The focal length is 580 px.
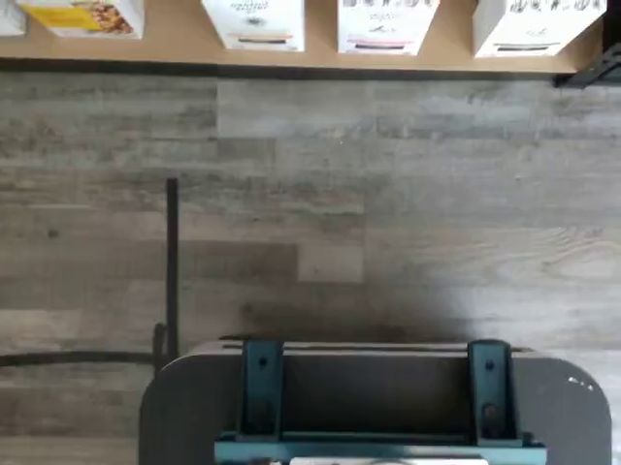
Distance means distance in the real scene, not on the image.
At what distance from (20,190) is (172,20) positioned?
376 mm

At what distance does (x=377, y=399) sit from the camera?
62.3 cm

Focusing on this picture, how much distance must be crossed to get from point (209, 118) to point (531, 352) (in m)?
0.617

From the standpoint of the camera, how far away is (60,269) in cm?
97.0

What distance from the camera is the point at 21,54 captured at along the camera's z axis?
2.961 ft

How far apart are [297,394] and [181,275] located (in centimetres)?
40.7

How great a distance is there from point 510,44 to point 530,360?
44.9cm

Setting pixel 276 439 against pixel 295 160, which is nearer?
pixel 276 439

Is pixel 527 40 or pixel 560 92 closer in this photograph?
pixel 527 40

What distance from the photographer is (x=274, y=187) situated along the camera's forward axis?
0.961 m

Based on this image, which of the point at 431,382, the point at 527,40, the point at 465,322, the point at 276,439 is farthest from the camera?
the point at 465,322

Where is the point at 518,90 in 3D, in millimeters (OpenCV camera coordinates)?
(323, -247, 953)

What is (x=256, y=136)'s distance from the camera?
964mm

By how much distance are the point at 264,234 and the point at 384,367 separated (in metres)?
0.400

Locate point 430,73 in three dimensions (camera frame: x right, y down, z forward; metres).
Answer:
(0.173, -0.263, 0.908)

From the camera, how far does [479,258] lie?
3.111ft

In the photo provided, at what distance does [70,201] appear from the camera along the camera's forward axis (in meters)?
0.971

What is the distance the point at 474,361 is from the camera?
0.593 metres

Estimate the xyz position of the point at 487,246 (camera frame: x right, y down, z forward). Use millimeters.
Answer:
(273, 5, 948)

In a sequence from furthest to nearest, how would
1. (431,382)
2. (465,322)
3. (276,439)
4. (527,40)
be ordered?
1. (465,322)
2. (527,40)
3. (431,382)
4. (276,439)

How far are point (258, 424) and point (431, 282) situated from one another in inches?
17.63

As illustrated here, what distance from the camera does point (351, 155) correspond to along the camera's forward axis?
95.8cm

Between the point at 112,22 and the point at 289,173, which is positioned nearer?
the point at 112,22
